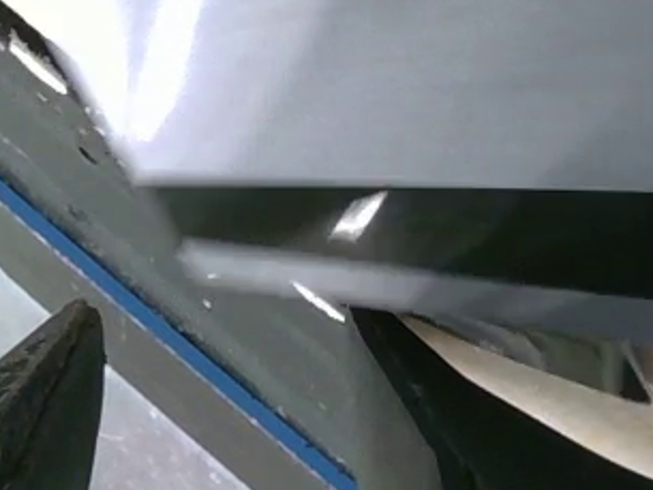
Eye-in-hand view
The picture puts point <617, 97> at a depth of 7.9 cm.
The distance separating the silver credit card near <414, 48> and point <617, 97> is roughly 2.0 cm.
In this image, the depth of point <553, 251> is roughly 9.5 cm.
